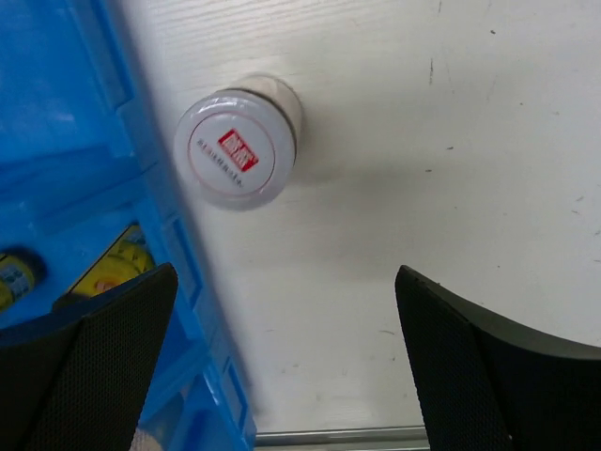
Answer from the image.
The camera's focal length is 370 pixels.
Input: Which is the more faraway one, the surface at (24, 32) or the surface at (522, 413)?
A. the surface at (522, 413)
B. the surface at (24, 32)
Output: B
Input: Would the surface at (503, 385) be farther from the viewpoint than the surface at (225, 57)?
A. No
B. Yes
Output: A
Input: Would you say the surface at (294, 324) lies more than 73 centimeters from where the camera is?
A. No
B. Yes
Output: A
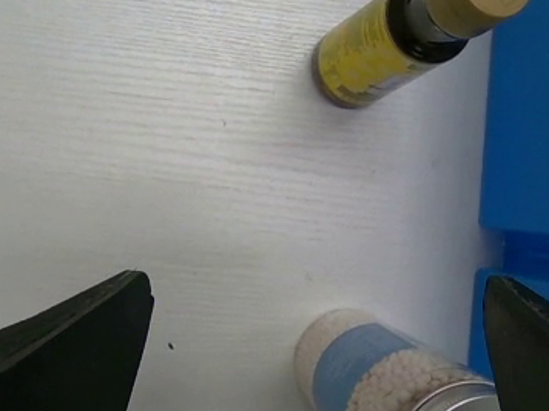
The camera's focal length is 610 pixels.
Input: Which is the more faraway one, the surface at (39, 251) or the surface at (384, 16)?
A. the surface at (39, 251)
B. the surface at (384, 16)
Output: A
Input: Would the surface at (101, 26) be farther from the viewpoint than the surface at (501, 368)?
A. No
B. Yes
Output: B
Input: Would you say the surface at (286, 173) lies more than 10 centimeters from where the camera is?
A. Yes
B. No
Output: A
